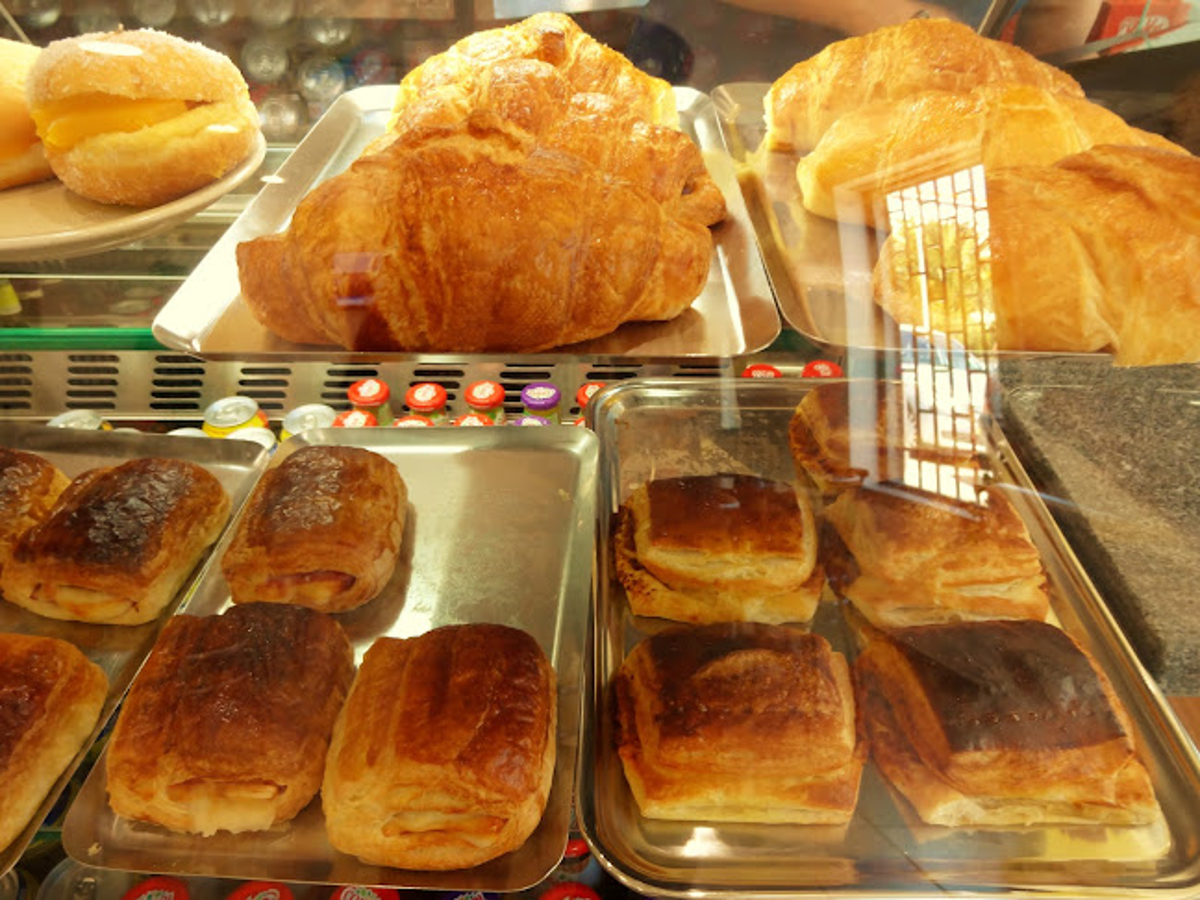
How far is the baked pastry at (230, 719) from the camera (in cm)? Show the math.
Endpoints: (117, 719), (336, 719)
True span ≈ 8.9 cm
Span in pixels = 336 - 117 = 219 px
Focal length ≈ 970 px
Distance = focal length · true span / span in pixels = 970 · 8.9 / 219 = 39.4 cm
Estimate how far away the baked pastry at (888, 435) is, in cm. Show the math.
Endpoints: (787, 431), (987, 442)
True span ≈ 10.7 cm
Span in pixels = √((987 - 787)² + (442 - 431)²) = 200 px
Distance = focal length · true span / span in pixels = 970 · 10.7 / 200 = 51.9 cm
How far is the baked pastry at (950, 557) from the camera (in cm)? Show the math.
Endpoints: (822, 555), (1039, 555)
True span ≈ 10.4 cm
Span in pixels = 1039 - 822 = 217 px
Distance = focal length · true span / span in pixels = 970 · 10.4 / 217 = 46.5 cm
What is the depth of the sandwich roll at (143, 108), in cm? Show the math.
Endpoints: (31, 118), (260, 119)
True span ≈ 9.1 cm
Span in pixels = √((260 - 31)² + (119 - 118)²) = 229 px
Distance = focal length · true span / span in pixels = 970 · 9.1 / 229 = 38.5 cm
